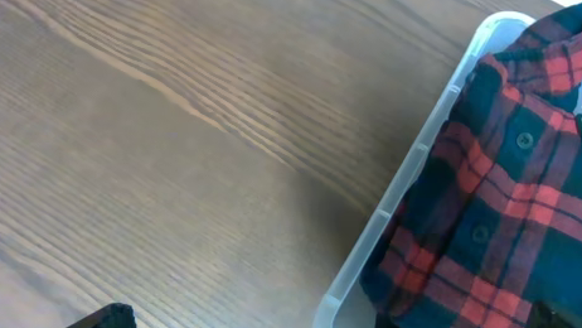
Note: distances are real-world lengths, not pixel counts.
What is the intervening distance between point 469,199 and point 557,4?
0.372 metres

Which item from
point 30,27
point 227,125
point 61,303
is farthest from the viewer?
point 30,27

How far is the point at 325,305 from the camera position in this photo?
209 mm

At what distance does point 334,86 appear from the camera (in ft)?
1.369

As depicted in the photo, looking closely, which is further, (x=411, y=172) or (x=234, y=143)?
(x=234, y=143)

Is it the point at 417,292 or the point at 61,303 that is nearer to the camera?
the point at 417,292

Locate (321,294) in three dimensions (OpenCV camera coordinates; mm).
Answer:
(26, 110, 341)

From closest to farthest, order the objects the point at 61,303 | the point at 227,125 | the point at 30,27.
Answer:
the point at 61,303, the point at 227,125, the point at 30,27

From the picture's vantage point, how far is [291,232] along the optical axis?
1.181 ft

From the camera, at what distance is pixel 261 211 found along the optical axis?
36.7cm

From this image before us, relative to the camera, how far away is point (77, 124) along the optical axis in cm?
39.3

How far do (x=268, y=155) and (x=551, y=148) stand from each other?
0.760 ft

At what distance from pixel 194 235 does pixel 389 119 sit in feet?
0.707

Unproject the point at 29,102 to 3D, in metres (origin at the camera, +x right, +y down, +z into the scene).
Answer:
(-0.243, -0.057, 0.400)

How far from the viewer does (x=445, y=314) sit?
0.226 metres

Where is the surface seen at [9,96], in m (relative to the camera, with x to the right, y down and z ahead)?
(-0.262, -0.063, 0.402)

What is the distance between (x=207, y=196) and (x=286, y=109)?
0.114 meters

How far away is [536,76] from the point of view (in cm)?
26.5

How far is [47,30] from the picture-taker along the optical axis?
1.414ft

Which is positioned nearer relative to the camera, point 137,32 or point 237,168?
point 237,168

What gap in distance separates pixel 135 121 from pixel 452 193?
0.294 m

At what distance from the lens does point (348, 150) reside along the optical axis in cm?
39.0

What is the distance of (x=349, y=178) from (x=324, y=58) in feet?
0.441
